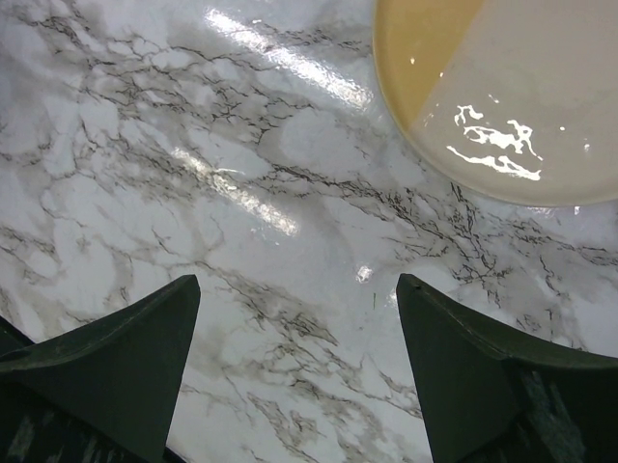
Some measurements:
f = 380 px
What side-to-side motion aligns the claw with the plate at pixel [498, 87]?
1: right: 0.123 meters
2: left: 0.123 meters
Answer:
1
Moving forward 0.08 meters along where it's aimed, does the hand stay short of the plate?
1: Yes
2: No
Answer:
1
